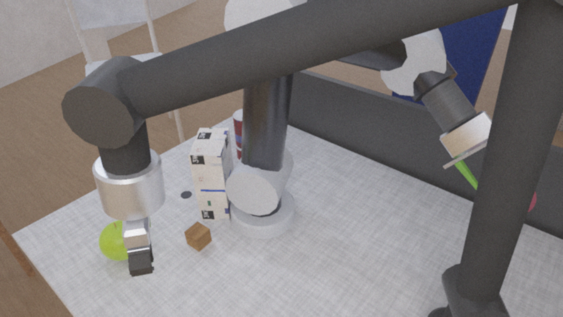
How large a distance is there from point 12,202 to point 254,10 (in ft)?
6.413

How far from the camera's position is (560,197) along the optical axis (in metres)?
0.661

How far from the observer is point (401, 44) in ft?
1.823

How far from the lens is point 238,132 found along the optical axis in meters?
0.827

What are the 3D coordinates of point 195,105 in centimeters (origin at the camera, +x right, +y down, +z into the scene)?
(-62.8, -38.4, 263.2)

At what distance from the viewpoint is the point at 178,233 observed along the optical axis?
71.0cm

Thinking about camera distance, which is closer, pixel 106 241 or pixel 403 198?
pixel 106 241

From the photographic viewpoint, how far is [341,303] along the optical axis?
0.585 metres

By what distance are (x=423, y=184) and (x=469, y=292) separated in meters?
0.415

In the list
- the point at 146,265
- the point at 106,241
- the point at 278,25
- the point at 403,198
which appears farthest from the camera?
the point at 403,198

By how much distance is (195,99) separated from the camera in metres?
0.306

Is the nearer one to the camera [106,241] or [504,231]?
[504,231]

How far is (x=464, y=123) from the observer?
0.571m

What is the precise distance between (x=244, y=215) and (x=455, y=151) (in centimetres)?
39.2

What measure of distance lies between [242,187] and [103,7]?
6.053 ft

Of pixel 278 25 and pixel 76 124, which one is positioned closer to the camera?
pixel 278 25

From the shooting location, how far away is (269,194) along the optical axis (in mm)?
627

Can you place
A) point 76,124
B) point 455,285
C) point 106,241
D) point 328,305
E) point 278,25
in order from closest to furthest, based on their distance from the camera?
point 278,25, point 76,124, point 455,285, point 328,305, point 106,241

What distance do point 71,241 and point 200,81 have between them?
57.8 centimetres

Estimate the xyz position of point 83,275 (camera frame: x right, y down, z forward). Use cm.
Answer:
(-34.9, 20.6, 63.5)

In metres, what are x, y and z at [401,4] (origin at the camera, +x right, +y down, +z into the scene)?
(0.081, -0.104, 0.242)

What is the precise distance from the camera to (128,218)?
378 millimetres

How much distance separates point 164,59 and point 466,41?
5.549 feet
